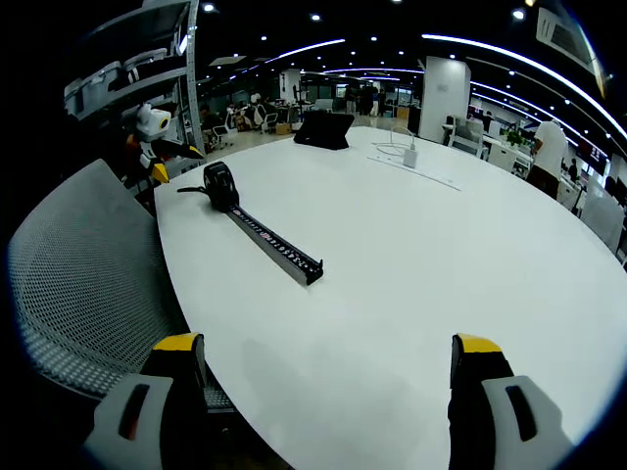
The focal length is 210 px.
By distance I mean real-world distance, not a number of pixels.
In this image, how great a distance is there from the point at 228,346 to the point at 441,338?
0.213 m

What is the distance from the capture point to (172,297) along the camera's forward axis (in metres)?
0.235

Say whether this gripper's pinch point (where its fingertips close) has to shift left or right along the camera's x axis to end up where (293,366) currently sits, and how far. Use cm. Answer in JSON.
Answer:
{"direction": "left", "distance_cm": 2.9}

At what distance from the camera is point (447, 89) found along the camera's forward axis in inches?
134.84

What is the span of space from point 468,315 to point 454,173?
529 mm

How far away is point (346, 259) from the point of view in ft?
0.859

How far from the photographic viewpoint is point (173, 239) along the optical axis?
0.301 m

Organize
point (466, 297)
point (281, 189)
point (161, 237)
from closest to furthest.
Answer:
point (466, 297) → point (161, 237) → point (281, 189)

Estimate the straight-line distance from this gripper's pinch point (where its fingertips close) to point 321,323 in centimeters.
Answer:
7.1

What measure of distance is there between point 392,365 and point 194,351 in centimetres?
15.9

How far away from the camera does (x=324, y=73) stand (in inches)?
197.26

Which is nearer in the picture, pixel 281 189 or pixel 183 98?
pixel 281 189

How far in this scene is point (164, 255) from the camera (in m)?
0.271

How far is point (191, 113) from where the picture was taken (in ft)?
2.691

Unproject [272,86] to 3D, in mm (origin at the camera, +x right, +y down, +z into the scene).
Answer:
(-1502, -4705, 4978)

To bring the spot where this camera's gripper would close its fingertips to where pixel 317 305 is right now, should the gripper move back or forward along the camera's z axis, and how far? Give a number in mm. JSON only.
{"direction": "forward", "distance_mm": 85}

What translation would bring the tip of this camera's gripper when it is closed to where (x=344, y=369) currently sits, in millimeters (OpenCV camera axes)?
(16, 52, 30)

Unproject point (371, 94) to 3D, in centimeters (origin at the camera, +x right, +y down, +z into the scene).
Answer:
(152.7, -445.8, 510.1)

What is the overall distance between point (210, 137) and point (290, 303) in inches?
182.83

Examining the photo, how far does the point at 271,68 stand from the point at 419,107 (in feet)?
14.721

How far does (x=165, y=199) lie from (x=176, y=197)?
4.9 cm

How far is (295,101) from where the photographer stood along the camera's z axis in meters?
4.894

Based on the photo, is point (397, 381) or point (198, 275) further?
point (198, 275)

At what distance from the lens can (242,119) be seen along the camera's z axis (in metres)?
4.485

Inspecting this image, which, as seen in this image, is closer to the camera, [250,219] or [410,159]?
[250,219]

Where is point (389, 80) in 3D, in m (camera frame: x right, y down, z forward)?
(2.091, -4.937, 4.794)

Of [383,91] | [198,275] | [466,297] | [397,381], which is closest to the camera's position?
[397,381]
